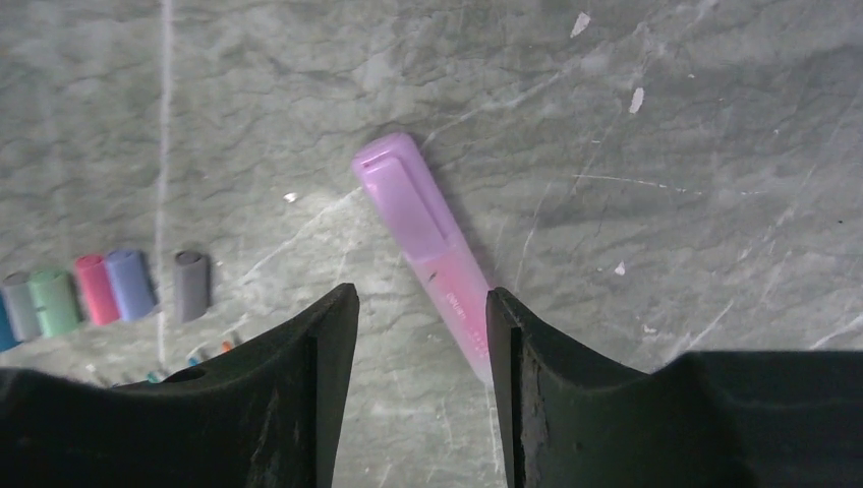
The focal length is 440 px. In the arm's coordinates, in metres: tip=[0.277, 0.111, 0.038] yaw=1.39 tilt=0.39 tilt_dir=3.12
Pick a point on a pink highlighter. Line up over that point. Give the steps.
Pink highlighter: at (449, 276)
Where the gripper would land: (427, 270)
Gap right in the picture ≈ 0.008 m
Gap up in the picture ≈ -0.003 m
Picture right, in the arm's axes = (cos(yaw), sin(yaw)) = (cos(1.39), sin(1.39)) = (0.180, 0.984)
Picture up, in the arm's axes = (-sin(yaw), cos(yaw)) = (-0.984, 0.180)
Move = gap right × picture right + gap up × picture up = 0.008 × (0.180, 0.984) + (-0.003) × (-0.984, 0.180) = (0.004, 0.007) m
Goal = tip + move = (0.277, 0.111) + (0.004, 0.007) = (0.281, 0.118) m
Length of the move = √(0.004² + 0.007²) = 0.008 m
Lined up to begin with (within 0.02 m)? 0.008 < 0.02, so yes
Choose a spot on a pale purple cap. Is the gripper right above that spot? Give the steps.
Pale purple cap: at (392, 183)
Where the gripper would land: (427, 270)
Gap right in the picture ≈ -0.012 m
Gap up in the picture ≈ 0.035 m
Picture right, in the arm's axes = (cos(yaw), sin(yaw)) = (cos(1.39), sin(1.39)) = (0.180, 0.984)
Picture up, in the arm's axes = (-sin(yaw), cos(yaw)) = (-0.984, 0.180)
Move = gap right × picture right + gap up × picture up = -0.012 × (0.180, 0.984) + 0.035 × (-0.984, 0.180) = (-0.037, -0.006) m
Goal = tip + move = (0.277, 0.111) + (-0.037, -0.006) = (0.240, 0.105) m
Length of the move = √((-0.037)² + (-0.006)²) = 0.037 m
Lined up (within 0.02 m)? 0.037 ≥ 0.02, so no
